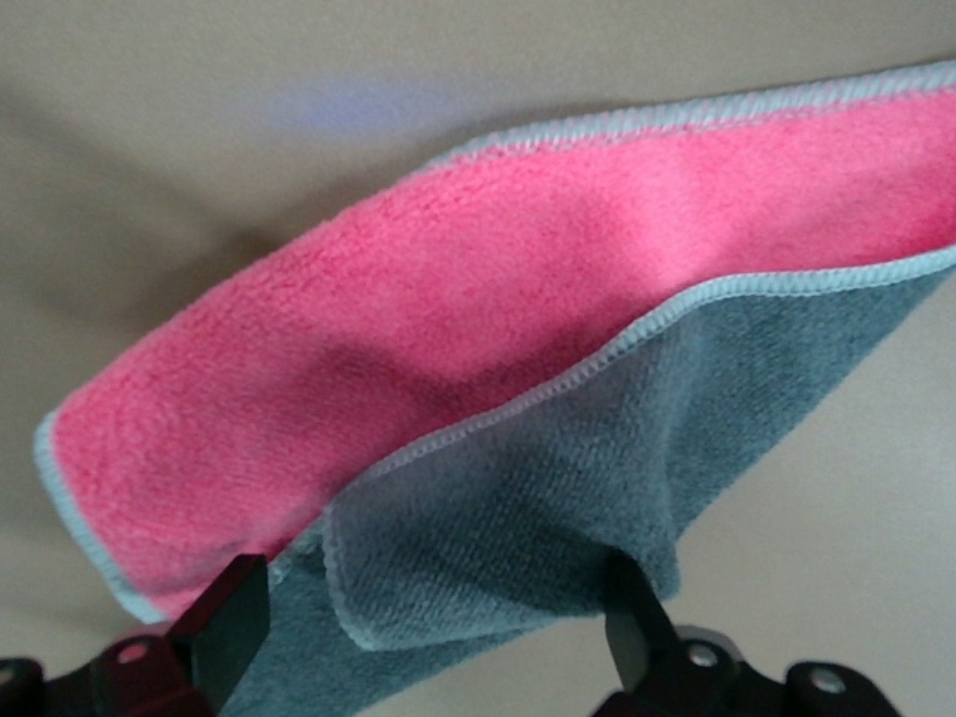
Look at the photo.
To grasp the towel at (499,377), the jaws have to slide right.
